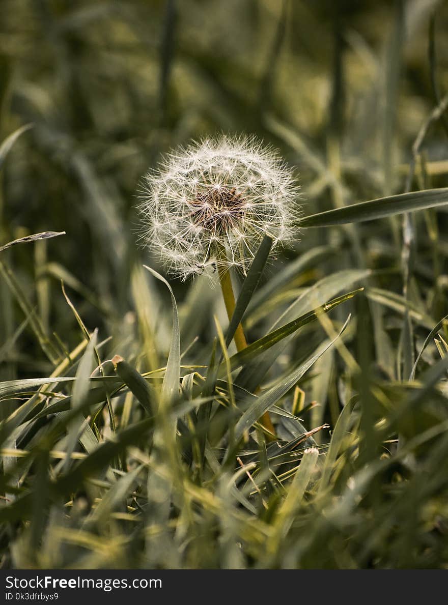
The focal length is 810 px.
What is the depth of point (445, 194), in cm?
22.1
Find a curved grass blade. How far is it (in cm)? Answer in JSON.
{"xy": [173, 351], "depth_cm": 21.3}
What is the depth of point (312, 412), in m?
0.24
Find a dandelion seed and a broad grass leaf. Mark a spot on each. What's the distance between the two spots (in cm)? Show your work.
Dandelion seed: at (218, 204), depth: about 20.6 cm
Broad grass leaf: at (278, 391), depth: about 21.8 cm
Offset in the image plane: about 5.1 cm
Depth offset = 21.8 - 20.6 = 1.2 cm
Straight-line distance = sqrt(offset in the image plane^2 + depth offset^2) = sqrt(5.1^2 + 1.2^2) = 5.2 cm
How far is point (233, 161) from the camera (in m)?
0.22
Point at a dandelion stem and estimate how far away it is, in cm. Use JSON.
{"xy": [239, 330], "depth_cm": 22.0}
